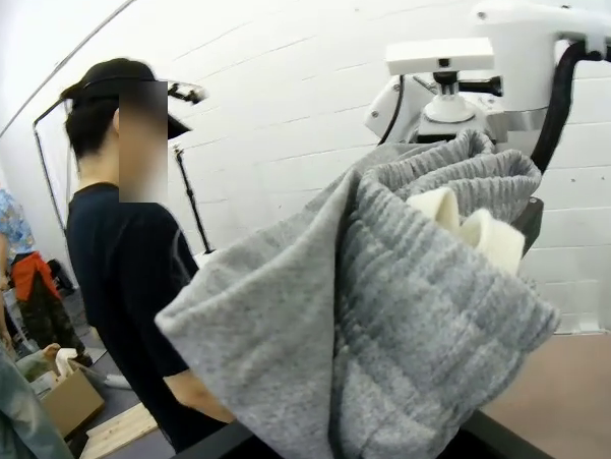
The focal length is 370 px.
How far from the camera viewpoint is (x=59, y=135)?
2.841 metres

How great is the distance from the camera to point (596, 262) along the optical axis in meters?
1.407

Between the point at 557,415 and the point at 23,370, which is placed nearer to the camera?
the point at 557,415

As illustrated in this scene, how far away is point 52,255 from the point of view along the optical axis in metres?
3.820

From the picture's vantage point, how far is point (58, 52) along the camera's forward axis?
7.777 ft

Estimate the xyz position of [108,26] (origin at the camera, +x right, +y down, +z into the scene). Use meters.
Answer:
(-1.372, -1.422, 2.042)

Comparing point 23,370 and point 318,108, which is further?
point 23,370

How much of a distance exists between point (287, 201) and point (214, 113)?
2.189 ft

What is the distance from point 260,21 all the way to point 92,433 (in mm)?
2687

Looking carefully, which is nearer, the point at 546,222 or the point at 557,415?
the point at 557,415

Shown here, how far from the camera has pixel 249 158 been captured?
2.019 meters

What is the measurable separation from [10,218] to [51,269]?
2.113 meters

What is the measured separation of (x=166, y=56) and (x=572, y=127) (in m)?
2.231

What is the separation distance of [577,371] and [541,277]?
1.183 meters

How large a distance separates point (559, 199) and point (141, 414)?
2555mm

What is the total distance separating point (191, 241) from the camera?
247.4 centimetres

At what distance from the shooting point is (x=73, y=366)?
2.067m

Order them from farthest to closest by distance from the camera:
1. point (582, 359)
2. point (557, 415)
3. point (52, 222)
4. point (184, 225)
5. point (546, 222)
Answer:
1. point (52, 222)
2. point (184, 225)
3. point (546, 222)
4. point (582, 359)
5. point (557, 415)

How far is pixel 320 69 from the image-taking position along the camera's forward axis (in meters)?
1.657

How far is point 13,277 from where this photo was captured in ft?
7.858

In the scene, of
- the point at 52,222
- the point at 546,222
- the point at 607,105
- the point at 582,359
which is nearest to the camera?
the point at 582,359

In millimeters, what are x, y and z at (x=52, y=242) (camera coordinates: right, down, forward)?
(-3008, 148, 3659)

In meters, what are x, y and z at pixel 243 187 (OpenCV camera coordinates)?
(-0.359, -0.242, 2.107)
